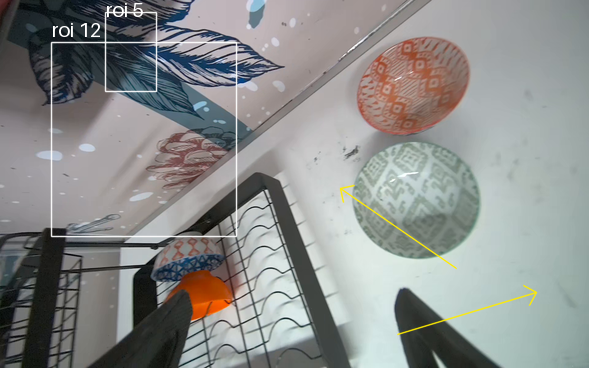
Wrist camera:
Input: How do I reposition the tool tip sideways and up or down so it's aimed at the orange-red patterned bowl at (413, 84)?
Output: right: 6.6 inches, up: 2.8 inches
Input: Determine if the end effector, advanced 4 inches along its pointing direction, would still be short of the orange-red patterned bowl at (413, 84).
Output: yes
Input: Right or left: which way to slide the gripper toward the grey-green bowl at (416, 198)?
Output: right
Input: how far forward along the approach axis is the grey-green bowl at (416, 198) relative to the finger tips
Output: 6.4 inches
